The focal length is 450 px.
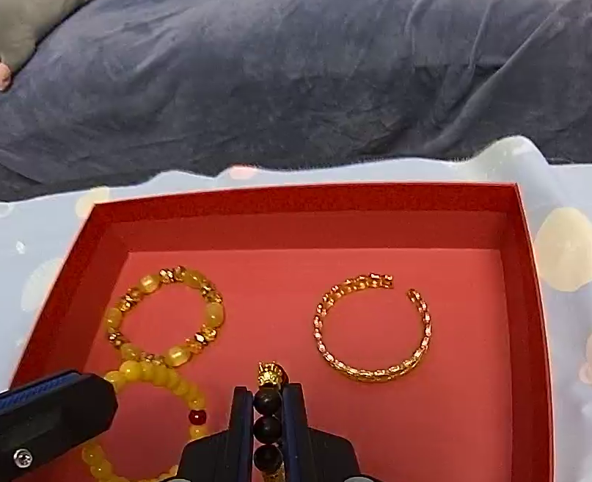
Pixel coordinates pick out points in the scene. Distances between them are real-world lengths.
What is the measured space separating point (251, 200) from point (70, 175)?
0.786 metres

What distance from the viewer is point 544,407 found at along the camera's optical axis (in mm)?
136

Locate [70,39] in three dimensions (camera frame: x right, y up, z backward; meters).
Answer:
(-0.448, 0.424, -0.782)

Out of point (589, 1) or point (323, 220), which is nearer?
point (323, 220)

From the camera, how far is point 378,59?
62.6 cm

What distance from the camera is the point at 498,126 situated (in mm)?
665

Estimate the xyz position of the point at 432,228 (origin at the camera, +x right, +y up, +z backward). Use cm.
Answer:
(7.1, 0.8, -22.9)

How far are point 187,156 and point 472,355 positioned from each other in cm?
70.0

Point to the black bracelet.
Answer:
(271, 428)

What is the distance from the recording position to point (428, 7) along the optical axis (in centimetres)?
57.9

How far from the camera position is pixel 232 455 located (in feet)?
0.288

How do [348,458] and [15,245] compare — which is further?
[15,245]

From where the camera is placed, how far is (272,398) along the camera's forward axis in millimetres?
118

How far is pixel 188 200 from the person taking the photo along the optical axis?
246 mm

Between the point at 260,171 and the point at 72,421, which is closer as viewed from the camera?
the point at 72,421

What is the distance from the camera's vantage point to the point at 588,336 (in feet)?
0.584

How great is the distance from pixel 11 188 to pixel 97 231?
0.847 meters

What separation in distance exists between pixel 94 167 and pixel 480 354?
84.1 cm
